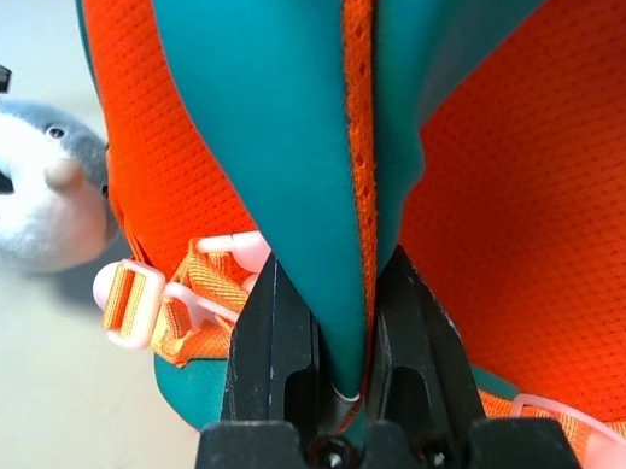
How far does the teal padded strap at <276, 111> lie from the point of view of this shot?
Around 8.1 centimetres.
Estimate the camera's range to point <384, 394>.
Around 8.8 centimetres.
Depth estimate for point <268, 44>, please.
Around 7.7 centimetres.
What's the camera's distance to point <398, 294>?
It's about 9.7 centimetres away.
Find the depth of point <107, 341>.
Close to 26.6 centimetres.
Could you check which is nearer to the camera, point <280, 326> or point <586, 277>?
Point <280, 326> is nearer the lens.
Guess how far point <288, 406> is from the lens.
Looks like 7.9 centimetres.
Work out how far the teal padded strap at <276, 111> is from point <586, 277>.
I get 10.3 centimetres.
